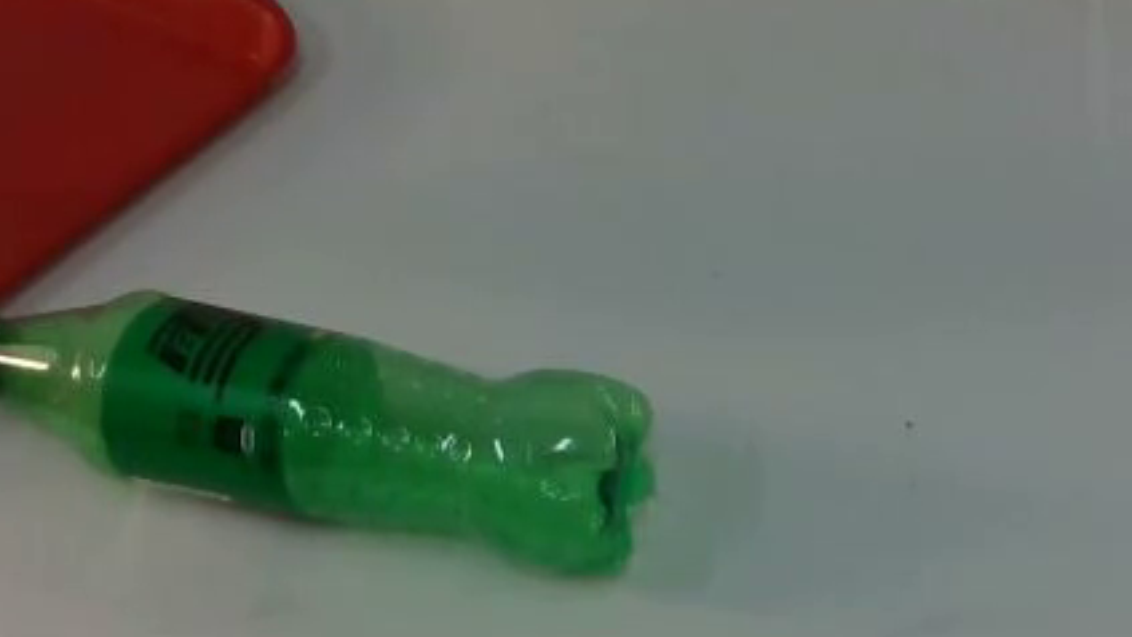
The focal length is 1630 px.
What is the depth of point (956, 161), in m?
0.61
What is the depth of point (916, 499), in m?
0.51
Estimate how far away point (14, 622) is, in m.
0.49
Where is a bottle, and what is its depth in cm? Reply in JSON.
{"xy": [311, 424], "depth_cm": 46.7}
